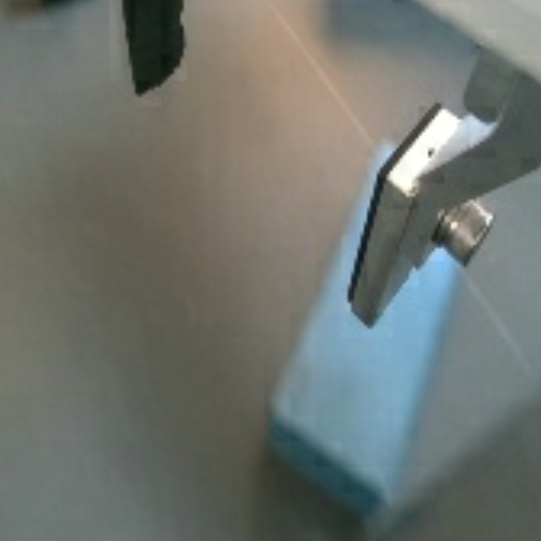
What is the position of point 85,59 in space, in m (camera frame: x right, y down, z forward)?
(-0.095, -0.082, 0.250)

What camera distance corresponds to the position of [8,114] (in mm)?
230

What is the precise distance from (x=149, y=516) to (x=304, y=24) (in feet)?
0.675

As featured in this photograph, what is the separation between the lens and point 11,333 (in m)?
0.186

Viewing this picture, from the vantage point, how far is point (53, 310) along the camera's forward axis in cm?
19.2

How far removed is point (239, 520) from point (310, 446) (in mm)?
33

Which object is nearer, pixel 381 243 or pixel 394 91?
pixel 381 243

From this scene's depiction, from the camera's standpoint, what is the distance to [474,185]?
101mm

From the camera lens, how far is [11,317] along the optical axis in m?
0.189

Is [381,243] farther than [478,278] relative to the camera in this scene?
No

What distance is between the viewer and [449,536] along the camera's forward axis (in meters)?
0.153

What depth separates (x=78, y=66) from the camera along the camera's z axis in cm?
24.8

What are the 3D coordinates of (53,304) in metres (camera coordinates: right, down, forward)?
(-0.086, 0.010, 0.193)

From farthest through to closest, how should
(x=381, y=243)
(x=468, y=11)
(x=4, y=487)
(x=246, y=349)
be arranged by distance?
1. (x=246, y=349)
2. (x=4, y=487)
3. (x=381, y=243)
4. (x=468, y=11)

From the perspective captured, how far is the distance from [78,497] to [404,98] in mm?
203

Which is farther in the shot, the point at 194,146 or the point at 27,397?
the point at 194,146

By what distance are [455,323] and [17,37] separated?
0.781 feet

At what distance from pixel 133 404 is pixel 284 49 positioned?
161 mm

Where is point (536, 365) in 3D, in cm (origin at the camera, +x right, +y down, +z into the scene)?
(10.3, 2.8, 20.4)

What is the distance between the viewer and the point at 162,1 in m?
0.144

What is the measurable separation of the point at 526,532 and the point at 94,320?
0.499 feet

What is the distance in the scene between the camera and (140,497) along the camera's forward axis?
16.7 cm

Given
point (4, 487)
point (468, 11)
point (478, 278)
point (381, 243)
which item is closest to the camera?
point (468, 11)
